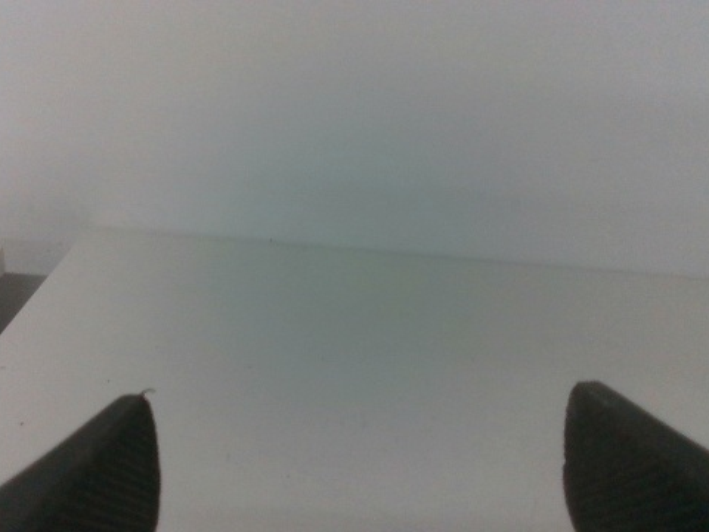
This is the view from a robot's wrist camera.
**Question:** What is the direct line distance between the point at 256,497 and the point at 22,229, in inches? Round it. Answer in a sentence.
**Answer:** The vector from the point at 256,497 to the point at 22,229 has a length of 16 in.

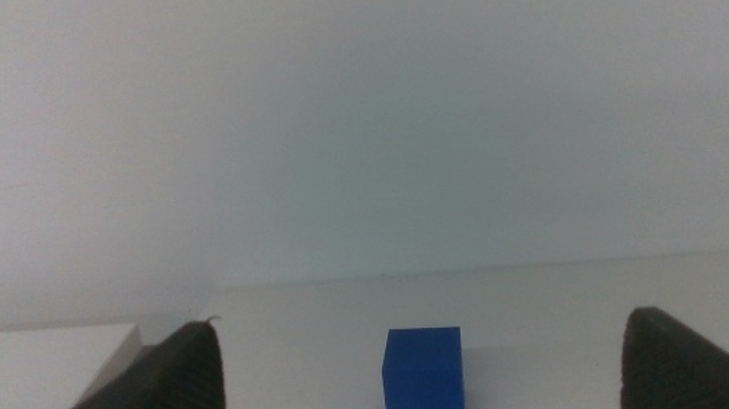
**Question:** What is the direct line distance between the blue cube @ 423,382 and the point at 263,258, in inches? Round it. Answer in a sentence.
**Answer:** The vector from the blue cube @ 423,382 to the point at 263,258 has a length of 11 in.

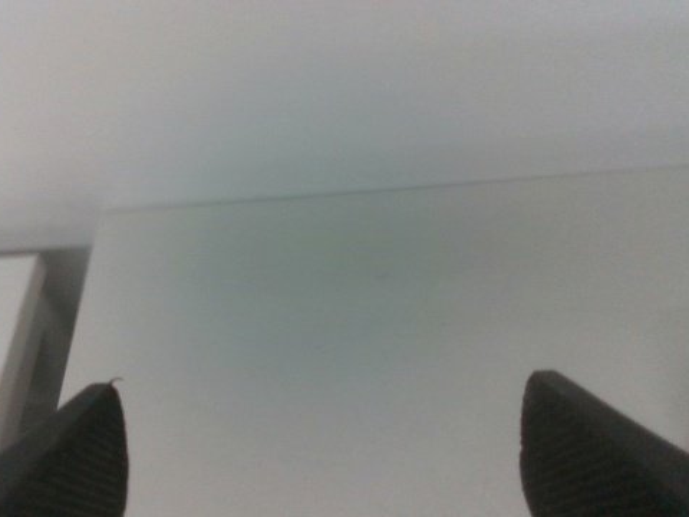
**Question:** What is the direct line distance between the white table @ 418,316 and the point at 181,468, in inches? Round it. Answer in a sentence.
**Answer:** The vector from the white table @ 418,316 to the point at 181,468 has a length of 10 in.

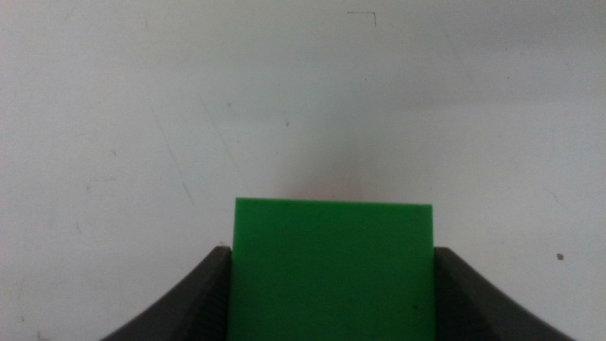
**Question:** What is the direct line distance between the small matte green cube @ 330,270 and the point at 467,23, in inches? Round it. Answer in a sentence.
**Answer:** The vector from the small matte green cube @ 330,270 to the point at 467,23 has a length of 7 in.

